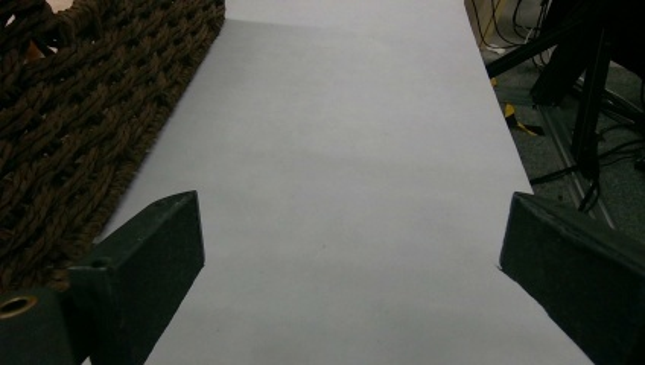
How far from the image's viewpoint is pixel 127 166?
186mm

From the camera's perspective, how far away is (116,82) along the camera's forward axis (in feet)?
0.577

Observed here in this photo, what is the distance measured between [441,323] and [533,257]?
8.8cm

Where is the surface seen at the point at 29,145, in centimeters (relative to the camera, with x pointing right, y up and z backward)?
(-11.6, 1.5, -13.0)

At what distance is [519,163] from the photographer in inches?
8.52

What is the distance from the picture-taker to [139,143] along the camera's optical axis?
0.197m

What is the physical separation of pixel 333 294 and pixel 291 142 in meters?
0.104

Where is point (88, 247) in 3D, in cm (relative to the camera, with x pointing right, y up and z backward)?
(-11.3, -3.1, -15.9)

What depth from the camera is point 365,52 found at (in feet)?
0.948

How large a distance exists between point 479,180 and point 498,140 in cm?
4.3

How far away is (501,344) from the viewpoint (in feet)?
0.485

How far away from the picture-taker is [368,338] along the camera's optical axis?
14.7cm

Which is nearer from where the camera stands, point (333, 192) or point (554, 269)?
point (554, 269)

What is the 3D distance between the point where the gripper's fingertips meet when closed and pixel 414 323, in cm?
7.7

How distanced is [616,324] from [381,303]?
10.5cm

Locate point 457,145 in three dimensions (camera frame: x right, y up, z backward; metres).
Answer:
(0.092, 0.026, -0.224)

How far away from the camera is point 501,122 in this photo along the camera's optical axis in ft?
0.786

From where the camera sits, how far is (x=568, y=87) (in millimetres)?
1250

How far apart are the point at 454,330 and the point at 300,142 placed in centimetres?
13.9

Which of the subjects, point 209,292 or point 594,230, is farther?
point 209,292

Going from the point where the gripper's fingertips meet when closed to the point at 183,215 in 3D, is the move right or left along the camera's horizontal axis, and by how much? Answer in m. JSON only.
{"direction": "left", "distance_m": 0.043}

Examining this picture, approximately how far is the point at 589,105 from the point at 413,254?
1180 mm

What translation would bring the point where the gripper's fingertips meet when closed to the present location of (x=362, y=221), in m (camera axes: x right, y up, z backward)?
(0.014, -0.013, -0.072)

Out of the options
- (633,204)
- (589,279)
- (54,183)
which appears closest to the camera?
(589,279)

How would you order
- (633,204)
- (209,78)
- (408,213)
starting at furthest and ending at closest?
(633,204) > (209,78) > (408,213)

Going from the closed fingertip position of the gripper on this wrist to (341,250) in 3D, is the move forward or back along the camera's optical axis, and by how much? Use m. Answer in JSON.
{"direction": "forward", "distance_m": 0.061}

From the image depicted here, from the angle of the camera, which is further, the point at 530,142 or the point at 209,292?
the point at 530,142
